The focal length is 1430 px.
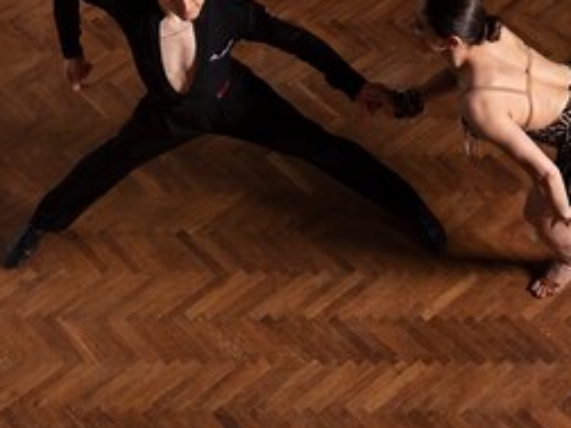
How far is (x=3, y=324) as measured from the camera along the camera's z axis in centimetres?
431

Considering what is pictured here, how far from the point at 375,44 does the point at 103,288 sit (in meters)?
1.31

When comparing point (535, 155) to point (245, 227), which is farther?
point (245, 227)

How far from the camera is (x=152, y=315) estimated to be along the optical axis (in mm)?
4283

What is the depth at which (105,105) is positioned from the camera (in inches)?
191

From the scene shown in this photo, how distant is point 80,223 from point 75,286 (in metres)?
0.24

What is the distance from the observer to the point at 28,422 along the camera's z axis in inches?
161

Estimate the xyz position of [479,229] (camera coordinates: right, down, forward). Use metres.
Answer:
(0.59, 0.05, 4.39)

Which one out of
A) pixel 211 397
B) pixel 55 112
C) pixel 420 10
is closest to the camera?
pixel 420 10

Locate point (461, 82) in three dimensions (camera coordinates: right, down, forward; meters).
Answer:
(0.44, -0.33, 3.54)

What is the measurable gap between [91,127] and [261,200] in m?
0.66

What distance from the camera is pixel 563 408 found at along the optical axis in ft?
13.0

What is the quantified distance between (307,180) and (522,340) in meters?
0.90

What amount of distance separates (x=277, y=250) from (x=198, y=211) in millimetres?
296

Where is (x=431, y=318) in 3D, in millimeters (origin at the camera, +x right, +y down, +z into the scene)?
(428, 306, 4204)

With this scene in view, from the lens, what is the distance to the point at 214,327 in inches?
167

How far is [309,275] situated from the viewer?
14.2 feet

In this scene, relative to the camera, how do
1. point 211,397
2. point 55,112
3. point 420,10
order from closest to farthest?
point 420,10 < point 211,397 < point 55,112

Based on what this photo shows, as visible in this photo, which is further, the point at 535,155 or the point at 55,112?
the point at 55,112

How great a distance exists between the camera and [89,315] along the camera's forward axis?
431cm

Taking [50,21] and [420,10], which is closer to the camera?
[420,10]

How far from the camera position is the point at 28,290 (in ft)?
14.3

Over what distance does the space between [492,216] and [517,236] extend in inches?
4.2
